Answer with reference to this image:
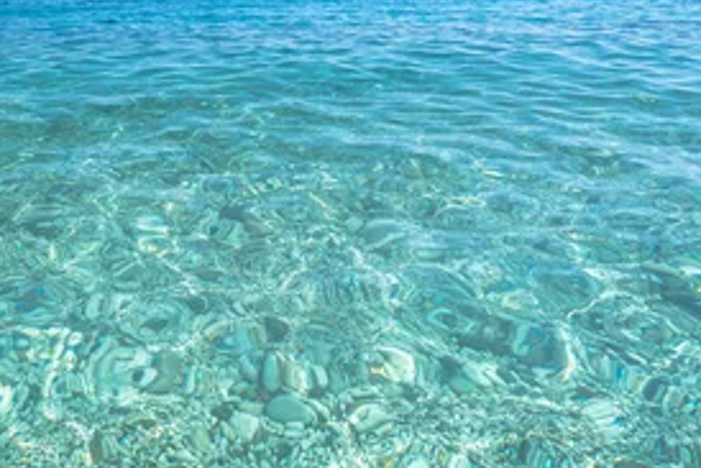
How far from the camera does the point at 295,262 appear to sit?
203 inches

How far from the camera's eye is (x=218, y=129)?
334 inches

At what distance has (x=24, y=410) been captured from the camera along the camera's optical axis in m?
3.32

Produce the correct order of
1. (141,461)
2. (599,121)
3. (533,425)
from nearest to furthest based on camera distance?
1. (141,461)
2. (533,425)
3. (599,121)

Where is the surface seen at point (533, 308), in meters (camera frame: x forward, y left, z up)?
(4.92, -1.42, -0.55)

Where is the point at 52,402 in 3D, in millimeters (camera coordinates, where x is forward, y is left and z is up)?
(3404, 2012, -1112)

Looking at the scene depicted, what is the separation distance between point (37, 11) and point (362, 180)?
120ft

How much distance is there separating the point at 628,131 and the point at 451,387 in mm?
7184

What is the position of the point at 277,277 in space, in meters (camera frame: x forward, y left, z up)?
(4.92, 0.73, -0.36)

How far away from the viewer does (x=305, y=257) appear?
5.24 meters

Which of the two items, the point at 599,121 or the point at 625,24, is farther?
the point at 625,24

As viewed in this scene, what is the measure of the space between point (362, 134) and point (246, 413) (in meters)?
5.82

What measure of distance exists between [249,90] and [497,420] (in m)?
9.07

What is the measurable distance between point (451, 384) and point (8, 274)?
3846mm

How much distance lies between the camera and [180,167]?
272 inches

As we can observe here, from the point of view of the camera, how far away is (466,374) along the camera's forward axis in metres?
4.19

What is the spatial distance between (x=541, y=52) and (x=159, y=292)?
55.5ft

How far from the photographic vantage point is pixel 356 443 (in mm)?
3529

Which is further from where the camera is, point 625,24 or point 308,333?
point 625,24

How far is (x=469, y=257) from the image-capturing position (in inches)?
218

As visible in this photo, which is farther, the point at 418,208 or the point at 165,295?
the point at 418,208

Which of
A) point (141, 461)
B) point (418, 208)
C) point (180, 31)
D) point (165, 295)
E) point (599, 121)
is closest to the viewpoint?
point (141, 461)

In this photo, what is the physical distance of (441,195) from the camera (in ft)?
22.0
